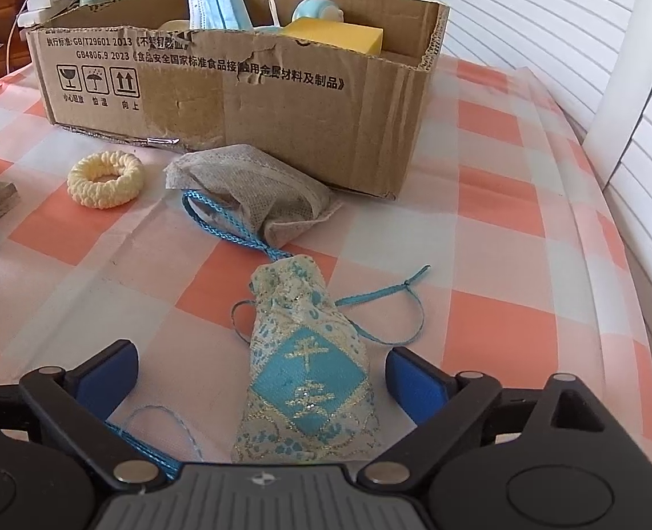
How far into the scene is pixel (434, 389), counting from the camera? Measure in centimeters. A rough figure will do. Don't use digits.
Eleven centimetres.
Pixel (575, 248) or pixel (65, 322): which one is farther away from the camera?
Pixel (575, 248).
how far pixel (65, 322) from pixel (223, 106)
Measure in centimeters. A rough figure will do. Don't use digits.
Thirteen centimetres.
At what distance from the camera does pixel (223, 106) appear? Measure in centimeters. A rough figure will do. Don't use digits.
Twenty centimetres.
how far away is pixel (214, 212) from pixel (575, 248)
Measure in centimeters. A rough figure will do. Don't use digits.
Twenty centimetres.
